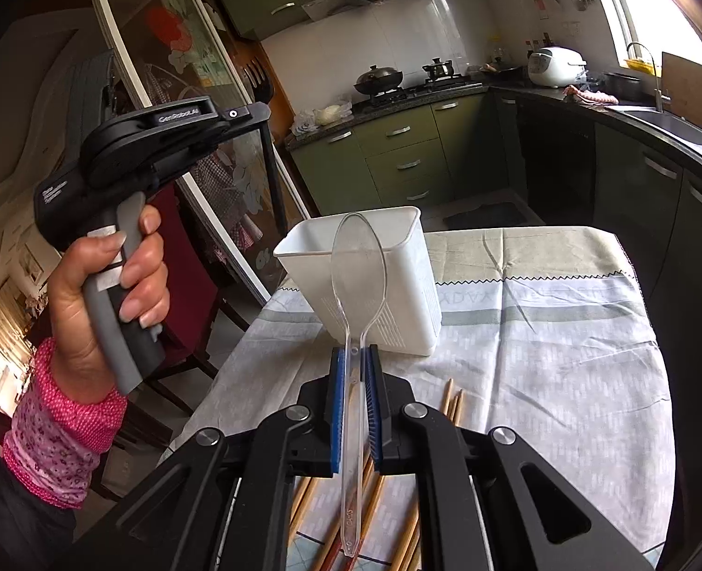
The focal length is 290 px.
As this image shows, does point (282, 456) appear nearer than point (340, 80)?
Yes

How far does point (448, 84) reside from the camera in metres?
1.387

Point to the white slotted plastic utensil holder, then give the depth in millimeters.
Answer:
[398,302], 256 millimeters

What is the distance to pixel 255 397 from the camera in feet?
1.174

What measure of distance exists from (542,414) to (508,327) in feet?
0.368

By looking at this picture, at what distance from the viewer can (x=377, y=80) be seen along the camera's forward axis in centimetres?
137.6

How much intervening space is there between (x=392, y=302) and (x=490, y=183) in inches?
69.57

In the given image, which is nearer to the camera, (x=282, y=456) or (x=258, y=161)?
(x=282, y=456)

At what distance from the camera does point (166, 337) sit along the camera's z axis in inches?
38.76

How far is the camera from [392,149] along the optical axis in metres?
1.542

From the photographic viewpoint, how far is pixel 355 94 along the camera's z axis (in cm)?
174.4

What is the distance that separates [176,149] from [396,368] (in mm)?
298

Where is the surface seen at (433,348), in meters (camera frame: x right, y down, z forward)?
(0.092, 0.070, 0.304)

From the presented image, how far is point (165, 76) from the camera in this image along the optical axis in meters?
0.630

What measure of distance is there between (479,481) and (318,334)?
0.353 m

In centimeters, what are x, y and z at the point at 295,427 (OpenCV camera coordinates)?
(-1.5, 4.0, 7.3)

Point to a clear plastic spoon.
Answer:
(358, 279)

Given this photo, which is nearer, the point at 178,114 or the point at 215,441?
the point at 215,441

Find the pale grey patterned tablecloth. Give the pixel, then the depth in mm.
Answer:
[562, 353], 238 mm

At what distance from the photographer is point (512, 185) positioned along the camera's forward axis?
1562mm
